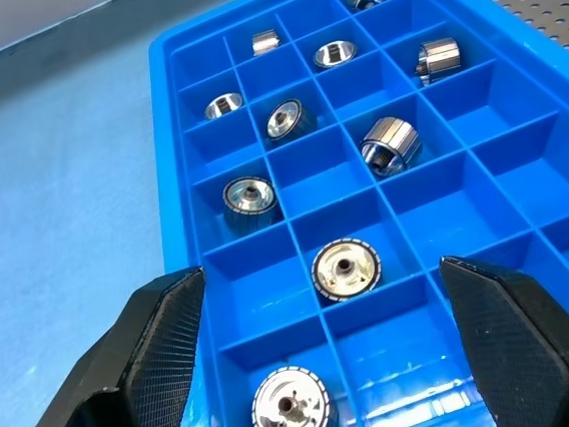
Q1. Distance of the point at x=421, y=59 from the lens in cm?
A1. 26.8 cm.

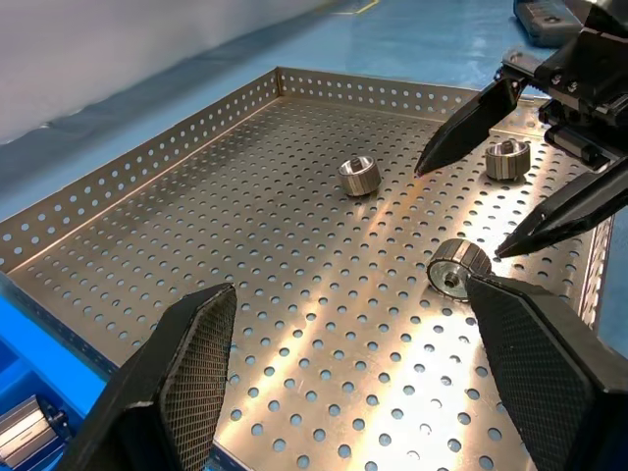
Q2. Distance of the point at x=468, y=228 from the lens in cm?
A2. 28.6 cm.

